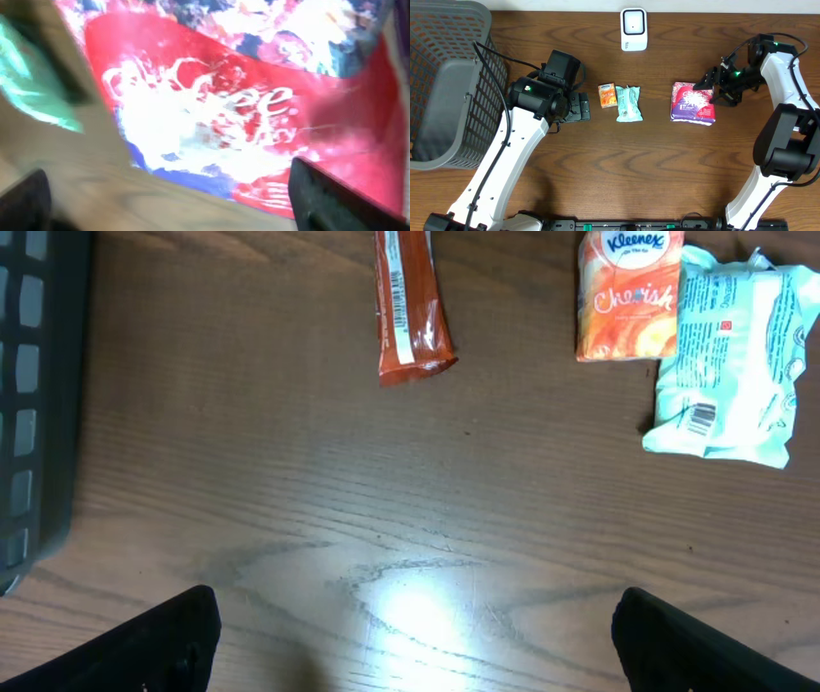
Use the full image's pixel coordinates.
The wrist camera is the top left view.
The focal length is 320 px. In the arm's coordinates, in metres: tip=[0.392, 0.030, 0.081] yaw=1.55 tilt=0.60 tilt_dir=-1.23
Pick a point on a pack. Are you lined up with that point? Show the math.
Pack: pixel (261, 85)
Going straight down, the gripper lands at: (209, 123)
Gap right in the picture ≈ 0.015 m
Gap up in the picture ≈ 0.024 m
Picture right, in the arm's axes = (cos(yaw), sin(yaw)) = (cos(1.55), sin(1.55)) = (0.021, 1.000)
Picture up, in the arm's axes = (-sin(yaw), cos(yaw)) = (-1.000, 0.021)
Move = gap right × picture right + gap up × picture up = 0.015 × (0.021, 1.000) + 0.024 × (-1.000, 0.021) = (-0.024, 0.016) m
Target = tip + move = (0.392, 0.030) + (-0.024, 0.016) = (0.368, 0.046) m
Distance to move = √((-0.024)² + 0.016²) = 0.029 m
Lined up (within 0.02 m)? 0.029 ≥ 0.02, so no
